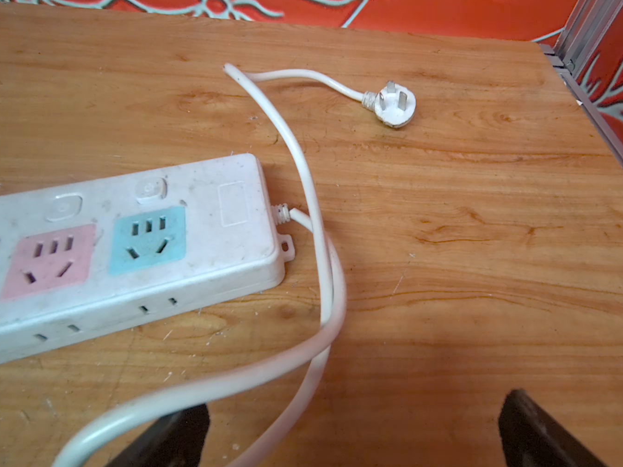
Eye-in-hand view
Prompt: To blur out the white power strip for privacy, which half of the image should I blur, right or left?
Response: Left.

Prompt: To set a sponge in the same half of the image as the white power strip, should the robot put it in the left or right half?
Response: Left.

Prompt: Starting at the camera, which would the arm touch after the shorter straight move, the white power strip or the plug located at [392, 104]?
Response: The white power strip.

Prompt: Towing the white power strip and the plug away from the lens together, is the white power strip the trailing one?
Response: Yes.

